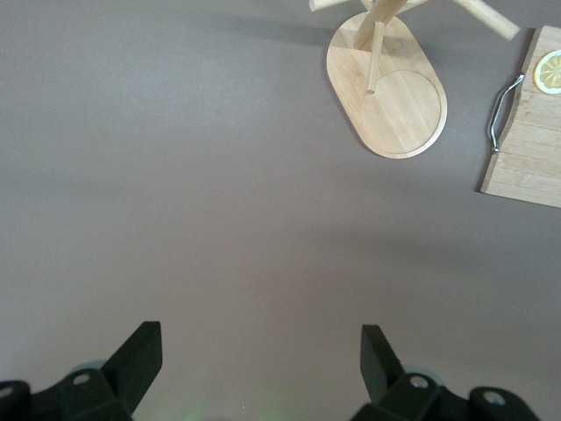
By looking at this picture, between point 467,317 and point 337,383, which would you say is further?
point 337,383

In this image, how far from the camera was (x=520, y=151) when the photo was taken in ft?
1.669

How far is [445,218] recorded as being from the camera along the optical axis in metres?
0.554

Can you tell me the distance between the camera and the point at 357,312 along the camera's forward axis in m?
0.601

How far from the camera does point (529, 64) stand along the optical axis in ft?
1.573

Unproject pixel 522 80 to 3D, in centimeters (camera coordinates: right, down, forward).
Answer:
(34.6, -19.3, 48.6)

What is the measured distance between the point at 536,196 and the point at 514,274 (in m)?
0.138

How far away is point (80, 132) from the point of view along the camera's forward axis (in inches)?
21.39

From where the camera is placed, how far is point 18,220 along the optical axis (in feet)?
1.918

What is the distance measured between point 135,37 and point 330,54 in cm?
29.2

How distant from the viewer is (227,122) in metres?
0.530

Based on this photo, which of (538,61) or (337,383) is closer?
(538,61)

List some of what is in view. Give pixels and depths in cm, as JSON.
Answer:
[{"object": "rack", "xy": [390, 88], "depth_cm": 50.2}]

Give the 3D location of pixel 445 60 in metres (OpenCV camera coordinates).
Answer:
(0.240, -0.226, 0.497)

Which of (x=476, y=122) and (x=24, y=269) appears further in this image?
(x=24, y=269)

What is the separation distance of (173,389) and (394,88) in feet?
2.194

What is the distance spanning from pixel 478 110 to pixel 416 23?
0.158m

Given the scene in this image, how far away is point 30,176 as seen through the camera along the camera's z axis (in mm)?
564
